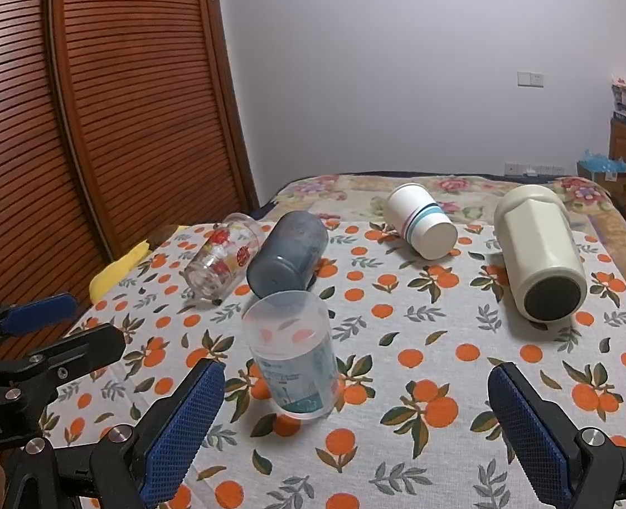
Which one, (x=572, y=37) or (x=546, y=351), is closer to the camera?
(x=546, y=351)

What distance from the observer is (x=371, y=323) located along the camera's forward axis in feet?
1.027

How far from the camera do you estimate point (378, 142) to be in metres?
2.150

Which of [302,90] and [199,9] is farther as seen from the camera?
[302,90]

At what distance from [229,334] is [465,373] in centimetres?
22.6

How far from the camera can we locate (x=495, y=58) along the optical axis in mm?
1595

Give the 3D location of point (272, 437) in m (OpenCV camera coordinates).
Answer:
(-0.033, 0.132, 0.225)

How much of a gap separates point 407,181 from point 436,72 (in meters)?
0.959

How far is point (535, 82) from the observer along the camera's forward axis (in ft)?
5.138

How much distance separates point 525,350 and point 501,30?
2.096m

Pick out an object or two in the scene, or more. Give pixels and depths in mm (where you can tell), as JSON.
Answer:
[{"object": "cream tumbler", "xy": [542, 252], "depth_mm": 245}, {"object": "floral bedspread", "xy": [478, 185], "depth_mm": 1260}, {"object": "printed glass", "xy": [221, 255]}, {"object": "slatted wooden wardrobe", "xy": [87, 93], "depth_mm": 715}, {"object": "dark blue cup", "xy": [288, 252], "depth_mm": 344}]

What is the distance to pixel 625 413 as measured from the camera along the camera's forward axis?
15.5cm

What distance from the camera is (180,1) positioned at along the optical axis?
962 millimetres

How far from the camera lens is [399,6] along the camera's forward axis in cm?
163.5

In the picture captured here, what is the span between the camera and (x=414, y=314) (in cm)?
31.2

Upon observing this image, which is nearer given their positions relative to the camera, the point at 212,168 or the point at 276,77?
the point at 212,168

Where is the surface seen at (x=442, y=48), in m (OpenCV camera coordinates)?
(0.734, -1.254, 1.684)

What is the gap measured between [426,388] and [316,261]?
18.8 centimetres
